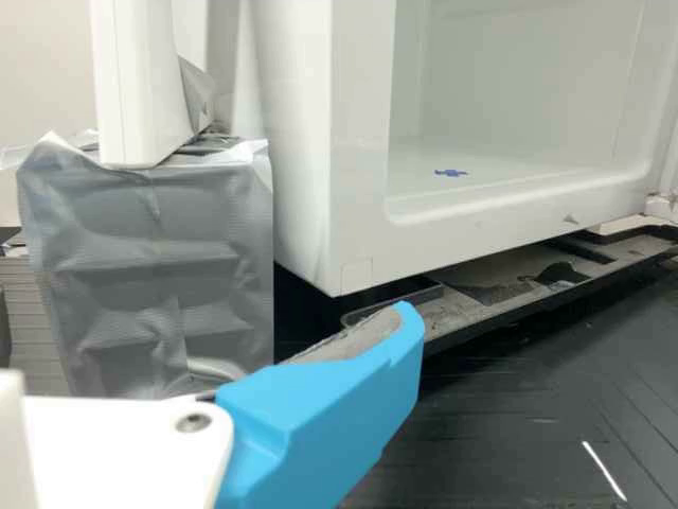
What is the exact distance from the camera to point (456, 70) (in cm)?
51.0

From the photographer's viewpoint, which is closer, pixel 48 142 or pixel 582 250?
pixel 48 142

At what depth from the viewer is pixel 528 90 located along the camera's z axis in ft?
1.45

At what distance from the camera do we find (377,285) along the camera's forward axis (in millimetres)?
266

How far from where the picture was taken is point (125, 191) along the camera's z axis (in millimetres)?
183

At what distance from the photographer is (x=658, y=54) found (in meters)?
0.35

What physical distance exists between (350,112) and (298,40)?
0.131 ft

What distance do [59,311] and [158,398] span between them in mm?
60

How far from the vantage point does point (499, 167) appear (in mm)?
387

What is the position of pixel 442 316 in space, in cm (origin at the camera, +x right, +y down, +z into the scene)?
(5.2, 3.3, 24.3)

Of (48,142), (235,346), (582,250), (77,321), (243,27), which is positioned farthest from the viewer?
(582,250)

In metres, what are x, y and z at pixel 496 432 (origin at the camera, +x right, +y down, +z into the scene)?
(0.066, 0.076, 0.200)

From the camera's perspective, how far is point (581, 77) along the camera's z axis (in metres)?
0.40

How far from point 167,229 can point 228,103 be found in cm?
12.1

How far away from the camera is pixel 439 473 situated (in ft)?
0.59

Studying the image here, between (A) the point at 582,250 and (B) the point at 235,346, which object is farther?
(A) the point at 582,250

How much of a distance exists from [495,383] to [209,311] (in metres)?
0.14
